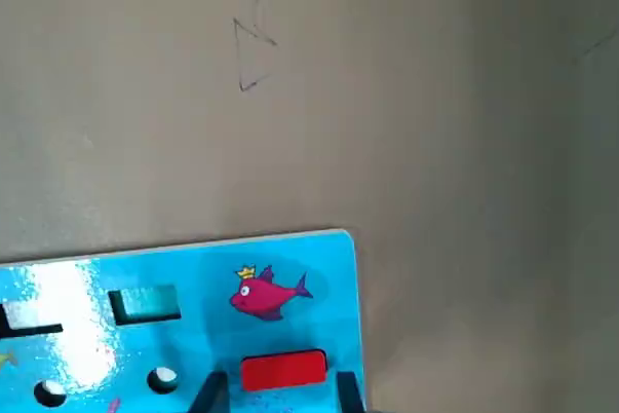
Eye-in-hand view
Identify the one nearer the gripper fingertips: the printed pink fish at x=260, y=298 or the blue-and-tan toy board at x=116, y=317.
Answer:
Between the blue-and-tan toy board and the printed pink fish at x=260, y=298, the end-of-arm tool is nearest to the printed pink fish.
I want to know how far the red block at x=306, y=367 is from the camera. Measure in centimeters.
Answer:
In camera coordinates, the red block at x=306, y=367 has a depth of 15.7 centimetres.
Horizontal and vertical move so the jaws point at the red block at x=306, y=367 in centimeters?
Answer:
The sideways and vertical offset from the gripper's axis to the red block at x=306, y=367 is 0.9 centimetres to the right and 0.7 centimetres up.
